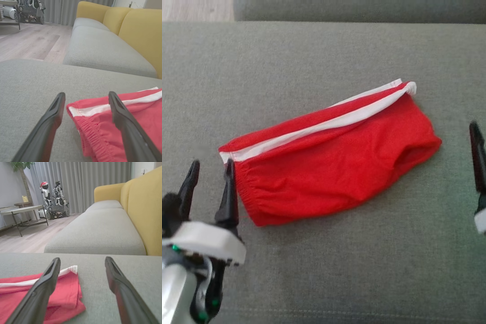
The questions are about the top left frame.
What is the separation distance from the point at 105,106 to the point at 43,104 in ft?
0.43

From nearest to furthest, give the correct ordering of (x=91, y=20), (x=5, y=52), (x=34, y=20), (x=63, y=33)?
(x=5, y=52), (x=91, y=20), (x=63, y=33), (x=34, y=20)

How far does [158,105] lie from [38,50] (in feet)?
4.86

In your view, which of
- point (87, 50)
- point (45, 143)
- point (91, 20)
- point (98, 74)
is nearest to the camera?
point (45, 143)

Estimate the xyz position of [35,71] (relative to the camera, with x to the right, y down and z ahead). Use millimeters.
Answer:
(-140, -30, 350)

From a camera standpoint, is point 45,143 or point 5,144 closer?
point 45,143

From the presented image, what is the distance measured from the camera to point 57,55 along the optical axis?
1.43 meters

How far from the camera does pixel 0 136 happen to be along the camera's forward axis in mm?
173

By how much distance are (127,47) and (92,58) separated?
0.44 metres

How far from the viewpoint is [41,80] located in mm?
310

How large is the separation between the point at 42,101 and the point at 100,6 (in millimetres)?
2834

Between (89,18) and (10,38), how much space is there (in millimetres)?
1626

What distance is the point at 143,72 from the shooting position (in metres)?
0.60

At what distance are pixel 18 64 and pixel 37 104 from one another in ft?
0.72

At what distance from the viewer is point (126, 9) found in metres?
1.48

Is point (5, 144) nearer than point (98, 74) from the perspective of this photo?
Yes

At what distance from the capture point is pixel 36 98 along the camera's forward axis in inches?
9.81

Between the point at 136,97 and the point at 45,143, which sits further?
the point at 136,97

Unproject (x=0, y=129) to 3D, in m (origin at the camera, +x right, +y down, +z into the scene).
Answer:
(-0.135, 0.082, 0.182)

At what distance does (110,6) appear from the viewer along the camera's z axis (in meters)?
3.19

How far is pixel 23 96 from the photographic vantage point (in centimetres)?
25.0

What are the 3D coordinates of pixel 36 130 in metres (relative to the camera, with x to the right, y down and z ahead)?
(-0.026, 0.029, 0.064)

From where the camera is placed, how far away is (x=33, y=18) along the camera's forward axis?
2.80 metres
